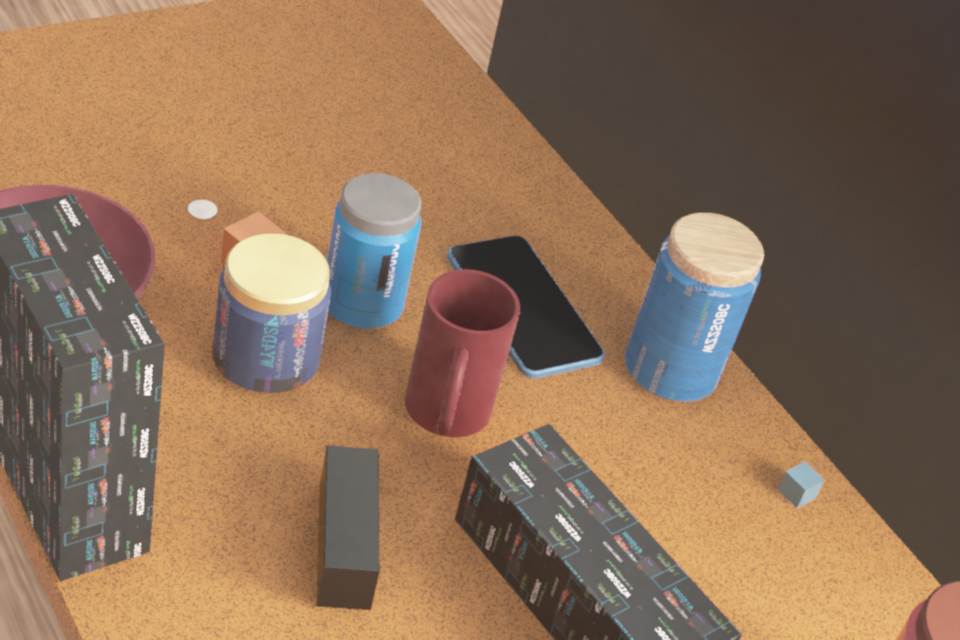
What's the depth to the block at (348, 528)?
A) 0.32m
B) 1.06m
C) 0.59m
D) 1.93m
Answer: B
depth of the jar at (372, 249)
A) 1.21m
B) 0.63m
C) 2.30m
Answer: A
Tell me which of the phone at (543, 307) and the point at (256, 299) sits nearer to the lens.
A) the phone at (543, 307)
B) the point at (256, 299)
Answer: B
Is the point at (93, 208) or is the point at (799, 304) the farther one from the camera?
A) the point at (799, 304)
B) the point at (93, 208)
Answer: A
How far does the point at (569, 260) lie from the point of view of this shot?
A) 1.38m
B) 0.44m
C) 0.94m
D) 0.64m
Answer: A
What's the camera's distance to the point at (825, 419)?
A) 0.73m
B) 0.36m
C) 1.49m
Answer: C
